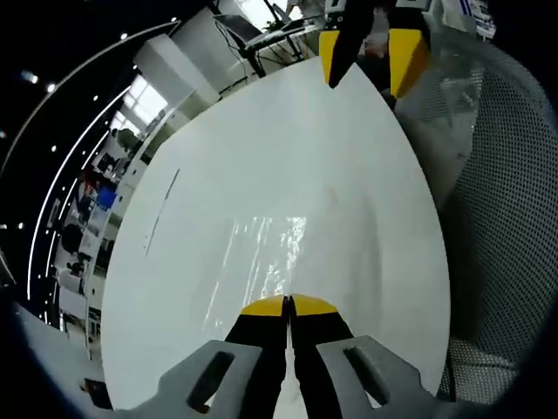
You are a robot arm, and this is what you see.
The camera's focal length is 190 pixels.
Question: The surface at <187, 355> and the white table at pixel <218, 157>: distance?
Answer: 413 millimetres

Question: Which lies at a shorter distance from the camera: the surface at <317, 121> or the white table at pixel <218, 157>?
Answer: the surface at <317, 121>

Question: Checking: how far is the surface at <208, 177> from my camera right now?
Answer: 382 millimetres

